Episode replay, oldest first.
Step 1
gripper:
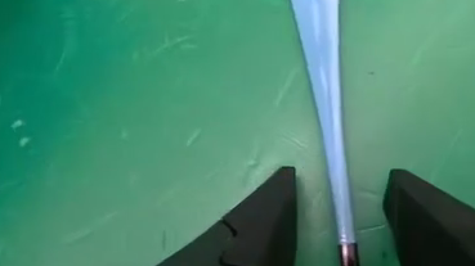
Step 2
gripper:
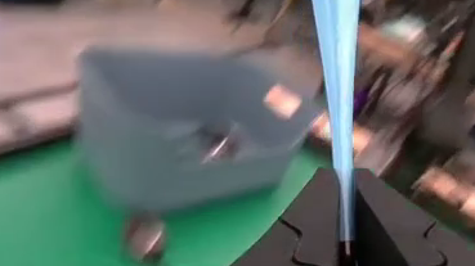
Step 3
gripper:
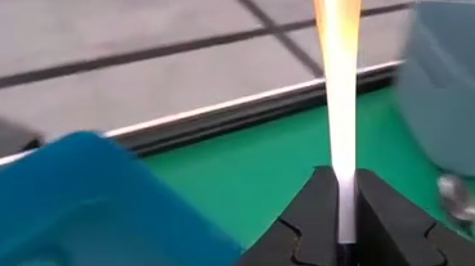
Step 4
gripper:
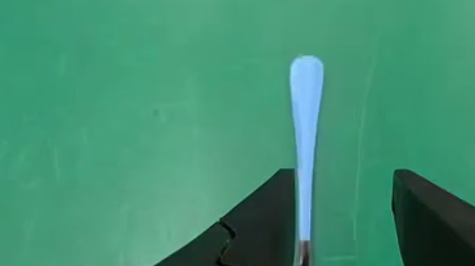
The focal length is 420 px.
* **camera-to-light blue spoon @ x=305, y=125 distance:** 8.0 in
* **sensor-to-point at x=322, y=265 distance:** 6.9 in
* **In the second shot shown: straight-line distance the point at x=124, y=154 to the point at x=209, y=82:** 9.0 in
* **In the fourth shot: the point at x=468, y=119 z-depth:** 7.7 in
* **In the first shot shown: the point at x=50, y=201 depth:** 4.3 in
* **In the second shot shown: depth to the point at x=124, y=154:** 16.1 in
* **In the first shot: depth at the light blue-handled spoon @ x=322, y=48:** 4.2 in
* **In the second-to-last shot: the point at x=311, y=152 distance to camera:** 16.4 in
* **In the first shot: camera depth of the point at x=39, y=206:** 4.3 in
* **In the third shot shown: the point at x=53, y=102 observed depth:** 65.4 in
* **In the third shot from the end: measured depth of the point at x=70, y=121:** 21.5 in
